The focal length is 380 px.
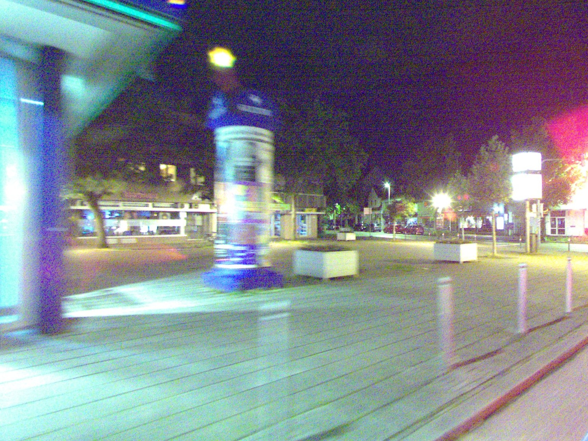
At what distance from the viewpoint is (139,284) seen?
29.1 feet

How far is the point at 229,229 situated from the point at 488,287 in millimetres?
5844

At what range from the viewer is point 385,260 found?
14500mm

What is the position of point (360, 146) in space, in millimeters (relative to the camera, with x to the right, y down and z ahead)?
(4907, -5156, 27294)

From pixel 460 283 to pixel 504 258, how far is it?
26.3 feet

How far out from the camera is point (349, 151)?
89.4 ft

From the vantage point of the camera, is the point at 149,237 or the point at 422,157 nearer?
the point at 149,237

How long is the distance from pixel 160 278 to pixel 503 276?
912 cm

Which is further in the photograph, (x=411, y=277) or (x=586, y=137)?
(x=586, y=137)

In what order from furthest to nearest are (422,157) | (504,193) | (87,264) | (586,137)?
(422,157)
(586,137)
(504,193)
(87,264)

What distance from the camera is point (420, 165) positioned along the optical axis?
52.0m

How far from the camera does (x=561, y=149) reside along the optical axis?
116 ft

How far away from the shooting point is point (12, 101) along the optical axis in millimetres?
5204

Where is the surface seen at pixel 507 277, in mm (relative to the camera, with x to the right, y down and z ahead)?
(5672, 1455, 9710)

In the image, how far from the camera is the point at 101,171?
19216 millimetres

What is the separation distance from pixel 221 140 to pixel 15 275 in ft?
14.4

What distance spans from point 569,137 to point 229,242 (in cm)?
4122

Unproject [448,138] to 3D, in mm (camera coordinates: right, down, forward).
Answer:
(21646, -11063, 51716)

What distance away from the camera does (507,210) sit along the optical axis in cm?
4710

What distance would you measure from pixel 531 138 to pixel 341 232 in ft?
76.3

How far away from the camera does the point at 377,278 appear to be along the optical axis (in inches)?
375

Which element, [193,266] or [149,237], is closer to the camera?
[193,266]

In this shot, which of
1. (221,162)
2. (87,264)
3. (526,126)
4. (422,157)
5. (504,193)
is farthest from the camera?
(422,157)
